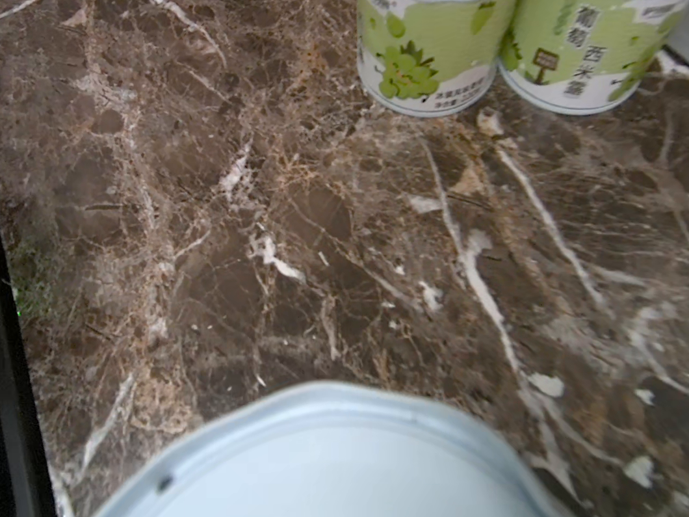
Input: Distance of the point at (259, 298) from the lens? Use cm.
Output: About 18.9cm.
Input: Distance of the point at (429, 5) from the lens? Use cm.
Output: About 16.8cm.
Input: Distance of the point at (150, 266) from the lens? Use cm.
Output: About 19.8cm.
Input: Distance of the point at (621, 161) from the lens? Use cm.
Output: About 20.4cm.
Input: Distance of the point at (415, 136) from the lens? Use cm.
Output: About 21.7cm.
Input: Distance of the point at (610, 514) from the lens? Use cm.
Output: About 15.2cm.
